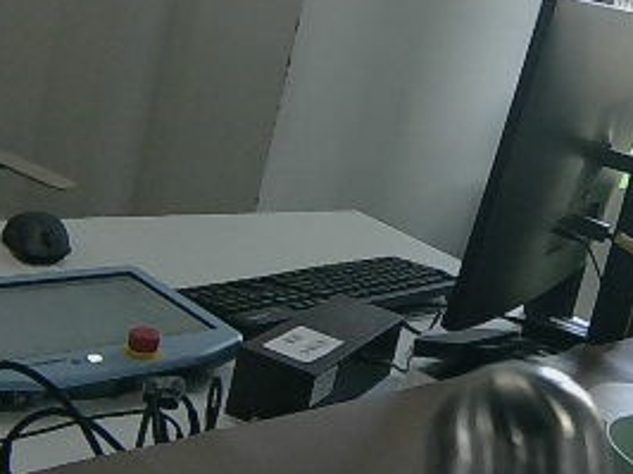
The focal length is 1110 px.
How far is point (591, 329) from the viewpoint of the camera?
121.6cm

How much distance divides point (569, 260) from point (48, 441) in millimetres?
612

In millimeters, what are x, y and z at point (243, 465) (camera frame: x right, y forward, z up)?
(-47, 754, -151)

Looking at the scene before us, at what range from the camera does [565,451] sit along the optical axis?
0.124 m

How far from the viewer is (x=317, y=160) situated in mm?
2539

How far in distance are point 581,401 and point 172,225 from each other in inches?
58.03

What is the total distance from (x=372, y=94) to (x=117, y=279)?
1424 millimetres

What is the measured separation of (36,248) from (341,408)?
1.920ft

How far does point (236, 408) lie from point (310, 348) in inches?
3.43

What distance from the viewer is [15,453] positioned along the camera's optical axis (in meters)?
0.892

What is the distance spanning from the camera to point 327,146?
8.328ft

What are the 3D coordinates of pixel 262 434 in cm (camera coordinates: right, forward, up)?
(-3.7, 80.2, -14.0)

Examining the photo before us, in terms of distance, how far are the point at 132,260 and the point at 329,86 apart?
1163mm

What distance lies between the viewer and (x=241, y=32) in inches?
95.84

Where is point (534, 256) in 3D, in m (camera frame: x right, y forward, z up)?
(0.222, 1.115, -0.020)

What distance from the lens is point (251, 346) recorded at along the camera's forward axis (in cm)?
105.0

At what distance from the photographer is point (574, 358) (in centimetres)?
109.0

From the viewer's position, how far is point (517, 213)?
1.021 metres
